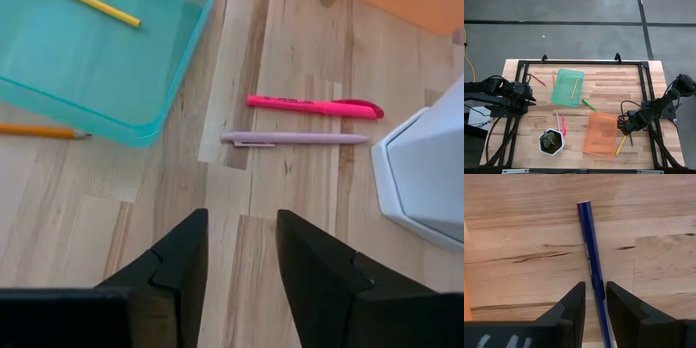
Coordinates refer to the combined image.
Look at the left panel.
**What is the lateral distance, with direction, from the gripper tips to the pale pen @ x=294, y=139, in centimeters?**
right: 6.0 centimeters

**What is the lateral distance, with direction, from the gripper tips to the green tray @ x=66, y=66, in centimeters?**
left: 14.9 centimeters

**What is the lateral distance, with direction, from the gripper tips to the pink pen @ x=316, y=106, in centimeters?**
right: 8.3 centimeters

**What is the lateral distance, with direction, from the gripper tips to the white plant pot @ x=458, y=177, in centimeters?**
right: 14.9 centimeters

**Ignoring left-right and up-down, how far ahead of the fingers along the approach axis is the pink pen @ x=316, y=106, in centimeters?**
around 21.9 centimeters

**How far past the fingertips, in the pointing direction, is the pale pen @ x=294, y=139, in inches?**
around 7.9 inches

